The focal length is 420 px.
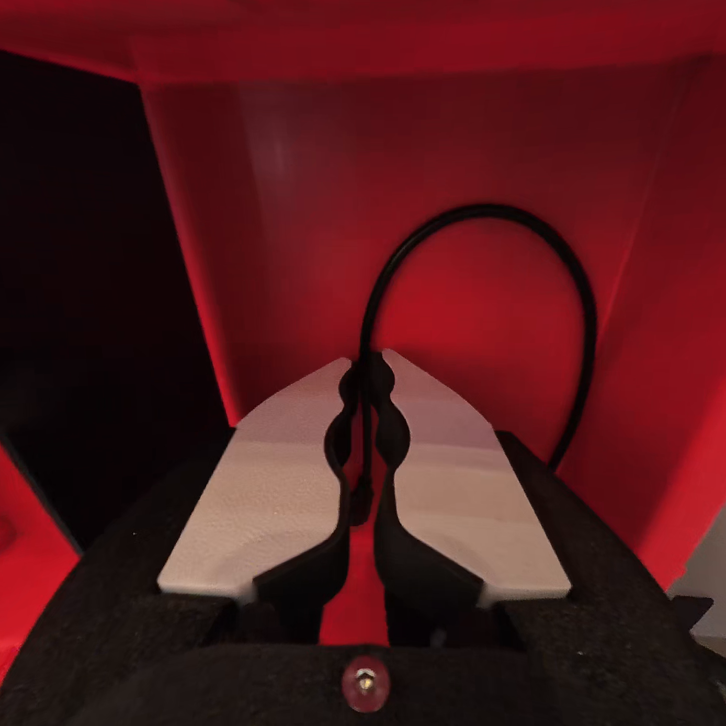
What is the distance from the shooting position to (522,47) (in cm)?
8.0

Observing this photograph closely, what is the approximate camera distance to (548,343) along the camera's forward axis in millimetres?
139

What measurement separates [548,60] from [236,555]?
0.113 meters

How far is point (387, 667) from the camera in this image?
0.159 ft

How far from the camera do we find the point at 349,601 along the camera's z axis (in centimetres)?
17.7

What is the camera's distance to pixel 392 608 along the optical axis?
0.168 meters

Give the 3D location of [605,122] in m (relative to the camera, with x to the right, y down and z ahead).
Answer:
(0.060, -0.058, 0.106)

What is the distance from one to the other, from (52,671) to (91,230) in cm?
7.7

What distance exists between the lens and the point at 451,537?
69 mm

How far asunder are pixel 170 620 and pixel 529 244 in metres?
0.122

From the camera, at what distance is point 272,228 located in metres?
0.126

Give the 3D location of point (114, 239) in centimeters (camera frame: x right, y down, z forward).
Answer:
(-5.5, -2.7, 9.6)

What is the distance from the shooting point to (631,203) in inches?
4.56

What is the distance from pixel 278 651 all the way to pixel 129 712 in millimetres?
16

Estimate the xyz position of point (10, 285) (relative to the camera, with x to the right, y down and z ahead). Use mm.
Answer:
(-56, -12, 70)

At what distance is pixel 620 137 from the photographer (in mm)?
108
